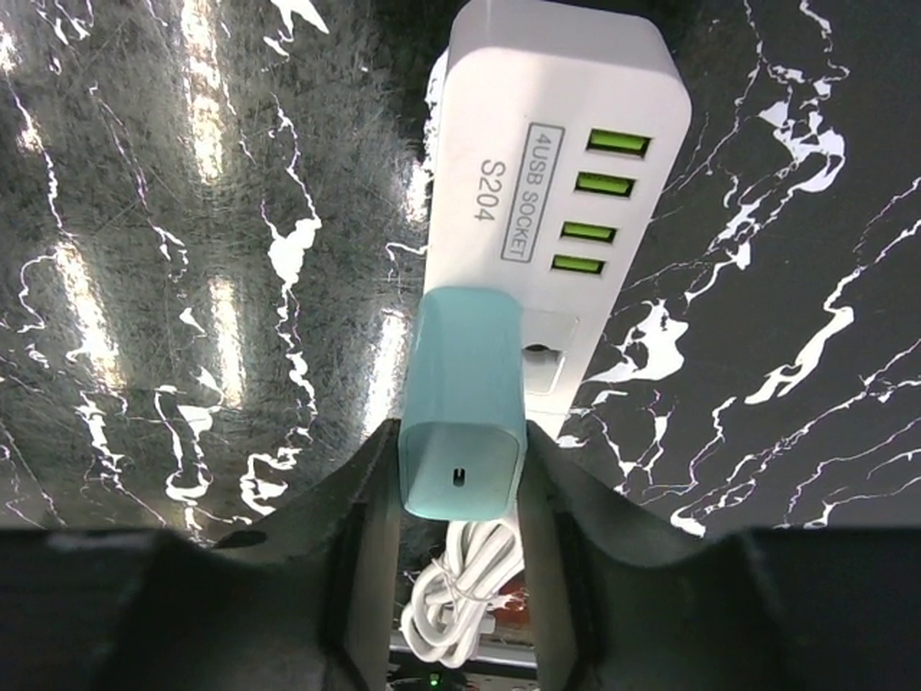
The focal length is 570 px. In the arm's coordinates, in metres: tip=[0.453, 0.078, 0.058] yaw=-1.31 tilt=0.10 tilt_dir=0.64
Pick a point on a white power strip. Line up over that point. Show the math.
White power strip: at (567, 107)
Going straight down, the gripper lands at: (459, 425)
Error right in the image ≈ 0.021 m
Error up in the image ≈ 0.075 m
Image right, in the arm's axes = (cos(yaw), sin(yaw)) = (cos(-1.31), sin(-1.31)) = (0.258, -0.966)
Image up, in the arm's axes = (-sin(yaw), cos(yaw)) = (0.966, 0.258)
Move = error right × image right + error up × image up = 0.021 × (0.258, -0.966) + 0.075 × (0.966, 0.258) = (0.078, -0.001) m
New position = tip + move = (0.453, 0.078) + (0.078, -0.001) = (0.531, 0.077) m
Length of the move = √(0.078² + (-0.001)²) = 0.078 m
Already lined up (within 0.02 m)? 0.078 ≥ 0.02, so no
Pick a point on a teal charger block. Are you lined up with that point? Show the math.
Teal charger block: at (462, 428)
Going straight down, the gripper lands at: (459, 425)
Error right in the image ≈ 0.002 m
Error up in the image ≈ 0.022 m
Image right, in the arm's axes = (cos(yaw), sin(yaw)) = (cos(-1.31), sin(-1.31)) = (0.258, -0.966)
Image up, in the arm's axes = (-sin(yaw), cos(yaw)) = (0.966, 0.258)
Move = error right × image right + error up × image up = 0.002 × (0.258, -0.966) + 0.022 × (0.966, 0.258) = (0.022, 0.004) m
New position = tip + move = (0.453, 0.078) + (0.022, 0.004) = (0.475, 0.082) m
Length of the move = √(0.022² + 0.004²) = 0.022 m
Lined up (within 0.02 m)? 0.022 ≥ 0.02, so no
